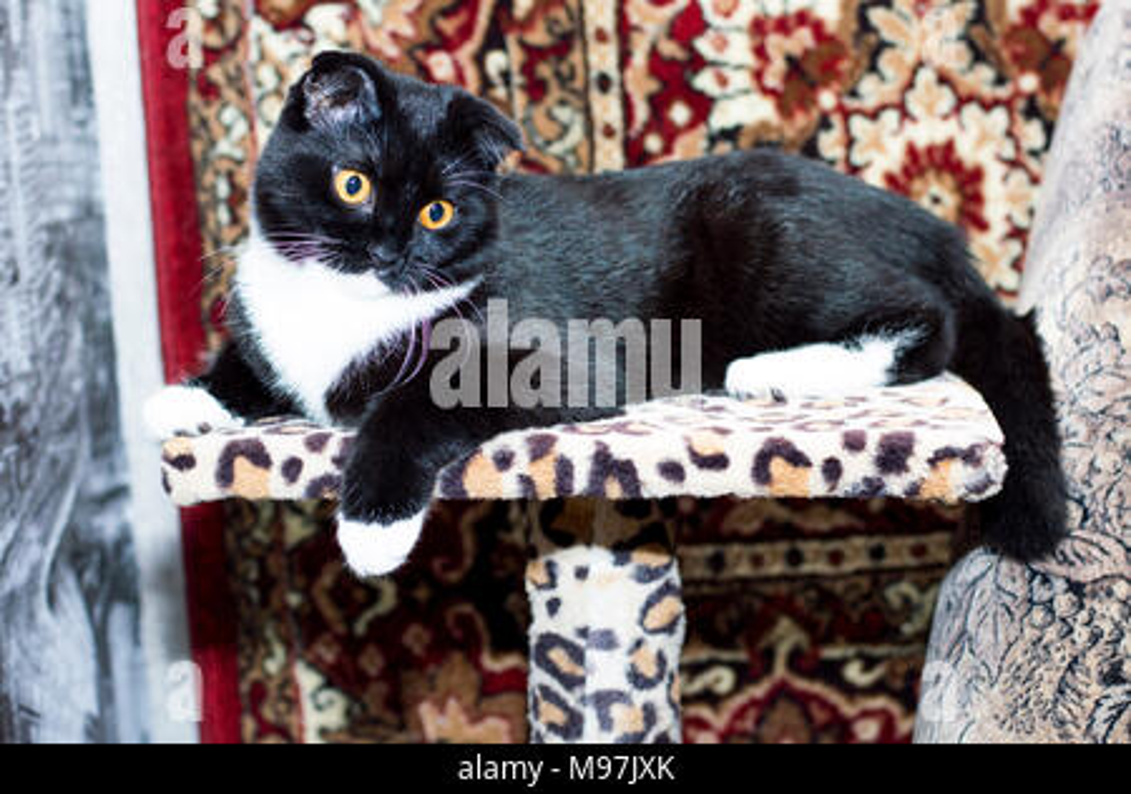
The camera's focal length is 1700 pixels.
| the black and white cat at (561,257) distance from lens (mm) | 866 |
